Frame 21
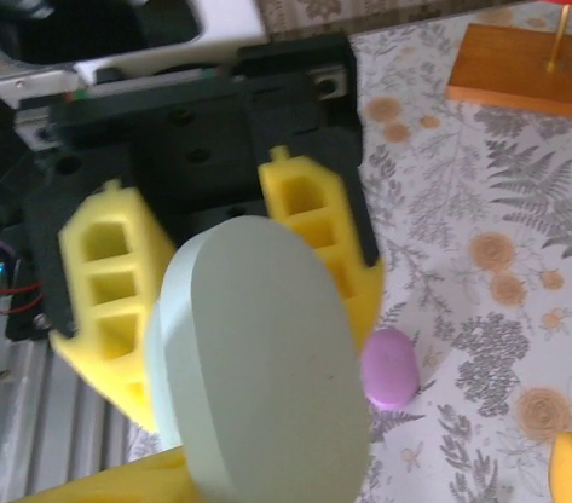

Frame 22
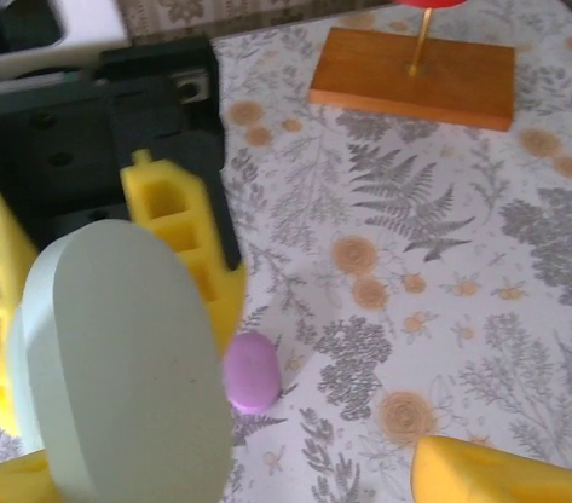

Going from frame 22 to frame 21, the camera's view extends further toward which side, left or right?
Left.
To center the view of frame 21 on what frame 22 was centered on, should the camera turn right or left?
Right.
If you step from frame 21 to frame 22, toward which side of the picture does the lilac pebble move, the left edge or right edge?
Left edge.
